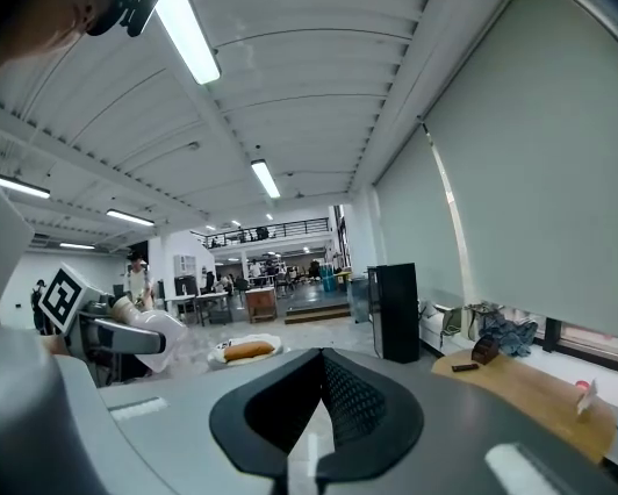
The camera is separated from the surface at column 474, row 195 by 107.2 centimetres.
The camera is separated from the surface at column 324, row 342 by 239.5 centimetres.
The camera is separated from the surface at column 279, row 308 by 440.1 centimetres.
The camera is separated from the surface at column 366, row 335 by 237.1 centimetres.
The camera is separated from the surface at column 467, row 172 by 109.5 centimetres.
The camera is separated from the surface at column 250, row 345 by 175.7 centimetres.
